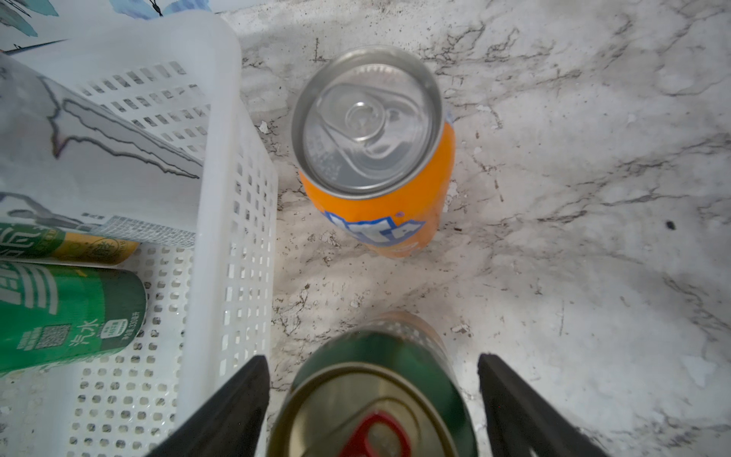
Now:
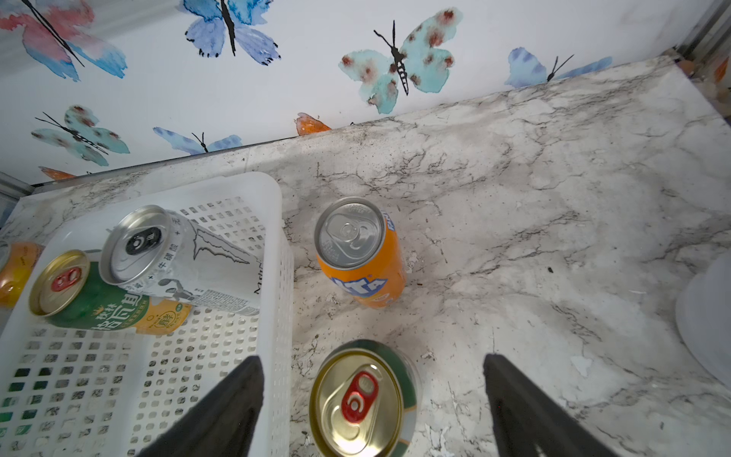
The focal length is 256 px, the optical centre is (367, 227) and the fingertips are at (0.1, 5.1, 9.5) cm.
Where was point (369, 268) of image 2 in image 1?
[400, 201]
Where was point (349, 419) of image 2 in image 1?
out of view
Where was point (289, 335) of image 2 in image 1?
[267, 285]
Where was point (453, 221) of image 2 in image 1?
[519, 138]
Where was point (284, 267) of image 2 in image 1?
[251, 181]
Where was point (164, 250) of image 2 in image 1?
out of view
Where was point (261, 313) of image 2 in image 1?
[196, 251]
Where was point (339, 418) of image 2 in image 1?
out of view
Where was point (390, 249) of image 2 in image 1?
[442, 167]
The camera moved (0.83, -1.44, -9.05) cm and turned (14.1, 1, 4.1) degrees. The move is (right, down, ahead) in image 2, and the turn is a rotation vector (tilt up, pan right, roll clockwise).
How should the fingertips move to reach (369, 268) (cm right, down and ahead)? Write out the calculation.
Match in image 1: (400, 201)
Lens distortion: small
Corrected for the turn = (400, 201) rotated by (-14.1, -1, -4.1) degrees = (396, 262)
Disparity in x = 396 - 369 = 27 px
Pixels from centre = 396 - 367 = 29 px
Depth = (focal length * move right - pixels from centre * move ahead) / disparity = (256 * 0.83 - 29 * (-9.05)) / 27 = (212.48 - (-262.45)) / 27 = 474.93 / 27 = 17.6 cm
Right of the camera = (x - centre x) * depth / focal length = (369 - 367) * 17.6 / 256 = 0.1 cm
Down from the camera = (y - centre y) * depth / focal length = (268 - 227) * 17.6 / 256 = 2.8 cm
Offset = (right, down, depth) - fingertips = (0.1, 2.8, 17.6) - (0.1, 5.1, 9.5) = (0.0, -2.3, 8.1) cm
If I closed now, would that point be between the fingertips? no
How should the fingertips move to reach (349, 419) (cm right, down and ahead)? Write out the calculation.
Match in image 1: out of view, so can't triangulate
Depth ~ 13.9 cm
Right of the camera ~ -1.0 cm
Down from the camera ~ 9.8 cm
Offset = (right, down, depth) - fingertips = (-1.0, 9.8, 13.9) - (0.1, 5.1, 9.5) = (-1.1, 4.7, 4.4) cm
If I closed now, would that point be between the fingertips? no
